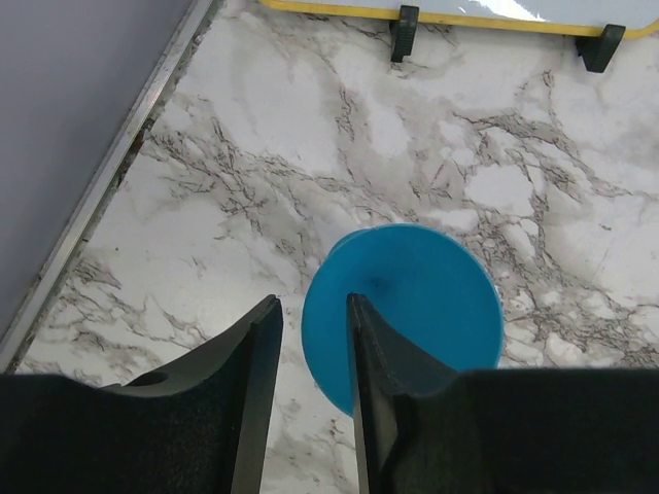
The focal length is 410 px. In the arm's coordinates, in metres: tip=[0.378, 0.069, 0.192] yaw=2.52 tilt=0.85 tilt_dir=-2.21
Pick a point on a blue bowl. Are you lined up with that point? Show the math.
Blue bowl: at (426, 285)
Spot straight below the gripper: (314, 297)
Gap right in the image ≈ 0.048 m
Gap up in the image ≈ 0.004 m
Image right, in the arm's axes = (cos(yaw), sin(yaw)) = (cos(2.52), sin(2.52)) = (-0.813, 0.582)
Image up, in the arm's axes = (-sin(yaw), cos(yaw)) = (-0.582, -0.813)
Move = gap right · image right + gap up · image up = 0.048 · (-0.813, 0.582) + 0.004 · (-0.582, -0.813) = (-0.041, 0.025) m
Goal = tip + move = (0.378, 0.069) + (-0.041, 0.025) = (0.337, 0.094) m
Distance to move = √((-0.041)² + 0.025²) = 0.048 m
Lined up (within 0.02 m)? 0.048 ≥ 0.02, so no
